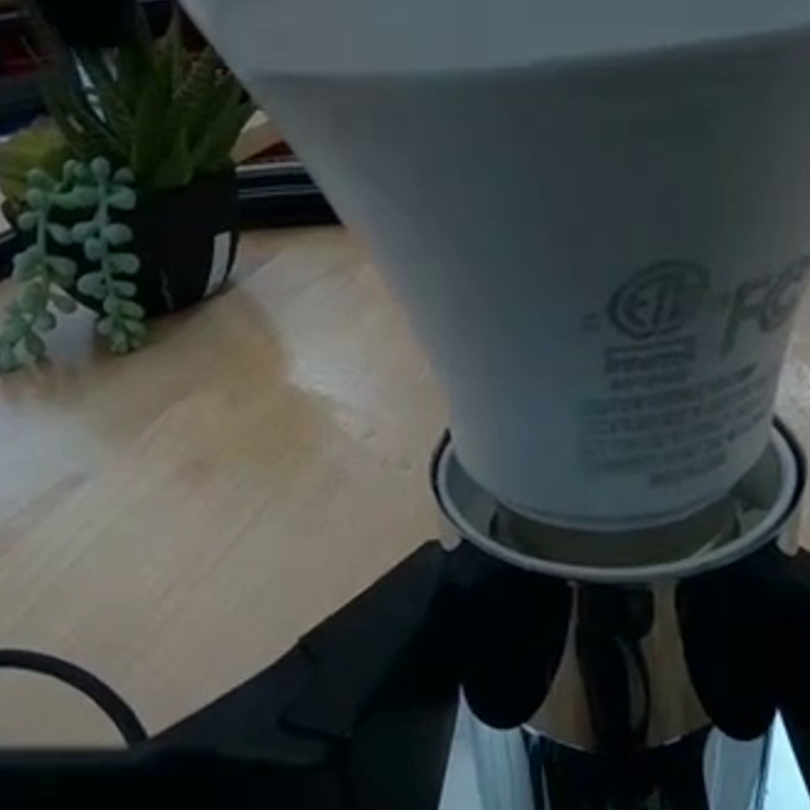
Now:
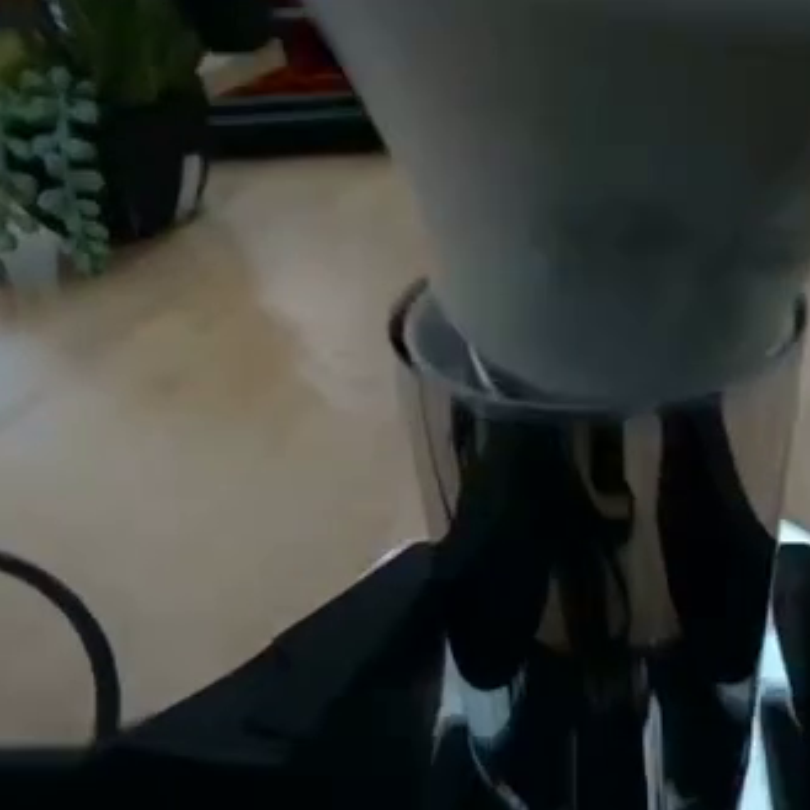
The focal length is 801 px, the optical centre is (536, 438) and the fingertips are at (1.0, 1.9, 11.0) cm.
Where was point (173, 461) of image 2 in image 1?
[209, 543]
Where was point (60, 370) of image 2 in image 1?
[97, 450]
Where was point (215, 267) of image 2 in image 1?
[244, 340]
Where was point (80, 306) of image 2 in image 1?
[115, 382]
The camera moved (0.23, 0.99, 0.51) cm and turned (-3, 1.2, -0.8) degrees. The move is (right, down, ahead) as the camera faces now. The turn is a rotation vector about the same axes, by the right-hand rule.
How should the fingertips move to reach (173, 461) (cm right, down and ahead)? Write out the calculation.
Match in image 1: (209, 543)
Lens distortion: small
With the camera's turn undone = (209, 543) rotated by (3, -1.2, 0.8) degrees = (190, 497)
Shift in y = 497 - 461 = 36 px
Pixels from centre = 497 - 438 = 59 px
Depth = (focal length · move down - pixels from centre · move ahead) / shift = (801 · 0.99 - 59 · 0.51) / 36 = (792.99 - 30.09) / 36 = 762.9 / 36 = 21.2 cm
Right of the camera = (x - centre x) · depth / focal length = (173 - 536) · 21.2 / 801 = -9.6 cm
Down from the camera = (y - centre y) · depth / focal length = (461 - 438) · 21.2 / 801 = 0.6 cm
From the fingertips = (right, down, depth) - fingertips = (-9.6, 0.6, 21.2) - (1.0, 1.9, 11.0) = (-10.6, -1.3, 10.2) cm
Between the fingers? no
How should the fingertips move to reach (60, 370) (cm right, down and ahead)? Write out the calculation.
Match in image 1: (97, 450)
Lens distortion: small
With the camera's turn undone = (97, 450) rotated by (3, -1.2, 0.8) degrees = (75, 402)
Shift in y = 402 - 370 = 32 px
Pixels from centre = 402 - 438 = -36 px
Depth = (focal length · move down - pixels from centre · move ahead) / shift = (801 · 0.99 - (-36) · 0.51) / 32 = (792.99 - (-18.36)) / 32 = 811.35 / 32 = 25.4 cm
Right of the camera ≈ -15.3 cm
Down from the camera ≈ -2.2 cm
From the fingertips = (right, down, depth) - fingertips = (-15.3, -2.2, 25.4) - (1.0, 1.9, 11.0) = (-16.3, -4.1, 14.4) cm
Between the fingers? no
